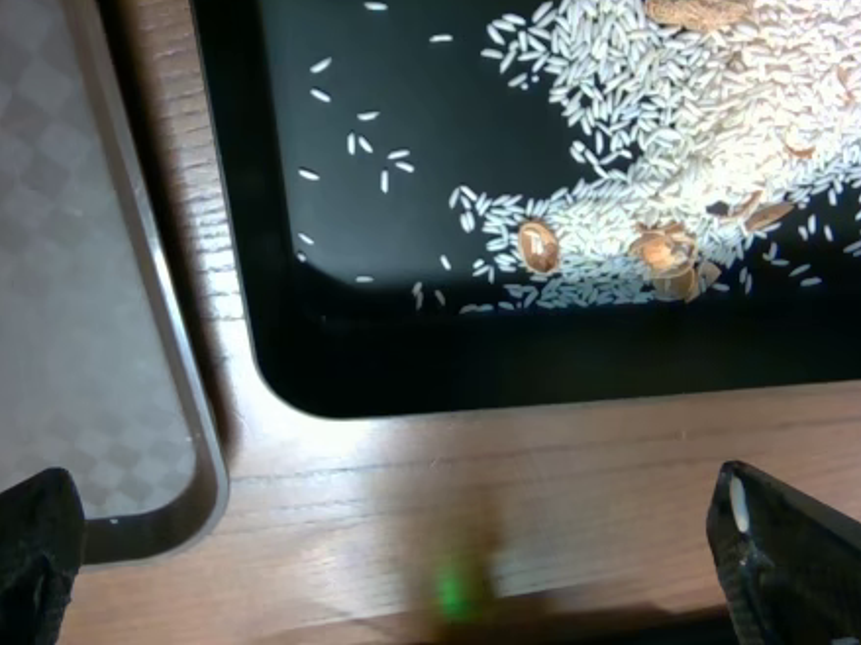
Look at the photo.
Is the black tray at pixel (359,359) still farther away than 9 cm along the line the tool tip is pointing?
1: Yes
2: No

1: Yes

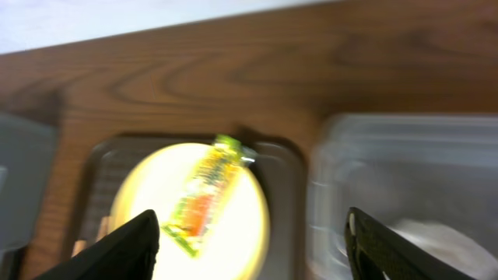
Is the round pale-yellow plate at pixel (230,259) still farther away than 20 cm along the line the tool tip is pointing?
1: Yes
2: No

2: No

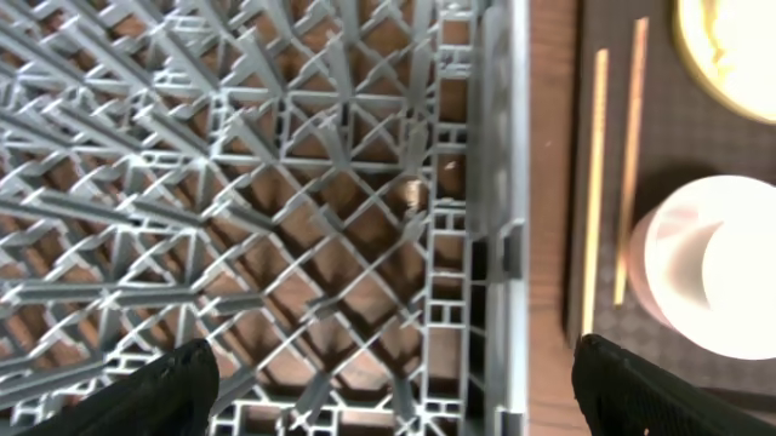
Is the round pale-yellow plate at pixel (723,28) still farther away than 10 cm along the line the tool tip is pointing?
1: Yes
2: No

1: Yes

